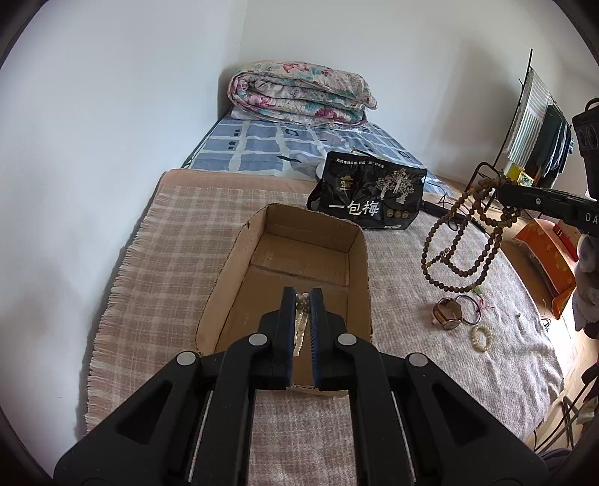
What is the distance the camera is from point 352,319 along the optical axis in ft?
0.928

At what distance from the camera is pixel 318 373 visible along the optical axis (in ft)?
0.225

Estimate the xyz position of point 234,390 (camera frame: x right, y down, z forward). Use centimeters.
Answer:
(-1.9, 4.5, 5.4)

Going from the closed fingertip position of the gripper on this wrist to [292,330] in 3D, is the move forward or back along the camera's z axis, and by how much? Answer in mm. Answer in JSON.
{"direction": "back", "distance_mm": 43}

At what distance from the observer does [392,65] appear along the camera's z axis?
4.038 feet

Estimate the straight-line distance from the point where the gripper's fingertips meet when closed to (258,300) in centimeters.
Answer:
18.8

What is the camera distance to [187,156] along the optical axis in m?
0.644

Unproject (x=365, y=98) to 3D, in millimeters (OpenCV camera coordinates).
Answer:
(319, -680, 967)

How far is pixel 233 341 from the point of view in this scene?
24.9cm

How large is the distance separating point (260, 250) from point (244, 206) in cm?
13.4

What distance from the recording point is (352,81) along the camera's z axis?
3.029 ft

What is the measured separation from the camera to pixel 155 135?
393 mm

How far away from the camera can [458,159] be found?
5.844ft

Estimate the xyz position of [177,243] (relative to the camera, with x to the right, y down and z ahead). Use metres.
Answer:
(-0.208, 0.014, 0.350)

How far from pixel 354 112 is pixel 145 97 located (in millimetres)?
1030

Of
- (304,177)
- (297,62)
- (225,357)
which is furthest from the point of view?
(297,62)

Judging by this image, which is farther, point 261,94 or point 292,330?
point 261,94

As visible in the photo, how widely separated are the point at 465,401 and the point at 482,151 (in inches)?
102.86

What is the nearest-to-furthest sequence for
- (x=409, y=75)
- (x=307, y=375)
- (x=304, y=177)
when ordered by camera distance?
1. (x=307, y=375)
2. (x=304, y=177)
3. (x=409, y=75)

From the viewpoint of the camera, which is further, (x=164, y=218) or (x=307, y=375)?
(x=164, y=218)

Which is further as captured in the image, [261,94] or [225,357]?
[261,94]

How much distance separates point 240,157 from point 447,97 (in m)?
1.820

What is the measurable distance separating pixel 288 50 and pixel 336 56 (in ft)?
1.062

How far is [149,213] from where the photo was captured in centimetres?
38.2

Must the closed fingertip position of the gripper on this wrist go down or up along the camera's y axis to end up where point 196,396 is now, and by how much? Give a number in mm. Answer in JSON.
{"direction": "down", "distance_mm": 17}

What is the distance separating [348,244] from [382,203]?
0.129 metres

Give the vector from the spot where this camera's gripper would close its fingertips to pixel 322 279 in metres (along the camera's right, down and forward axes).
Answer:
(0.034, 0.031, 0.218)
